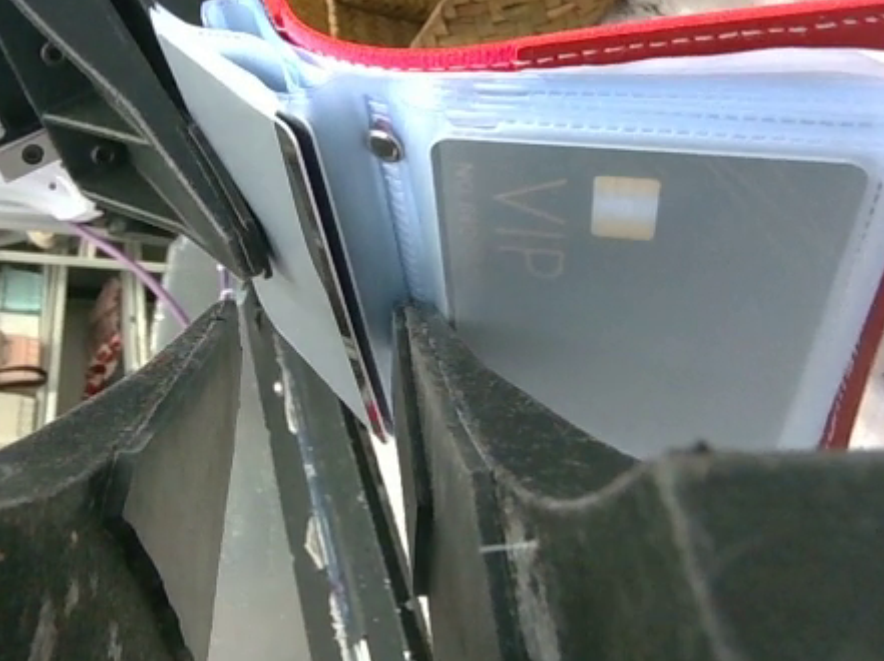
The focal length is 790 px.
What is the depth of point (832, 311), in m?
0.12
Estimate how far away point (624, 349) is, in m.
0.13
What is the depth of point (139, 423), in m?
0.09
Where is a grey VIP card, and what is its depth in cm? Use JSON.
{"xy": [646, 289], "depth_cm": 12.1}
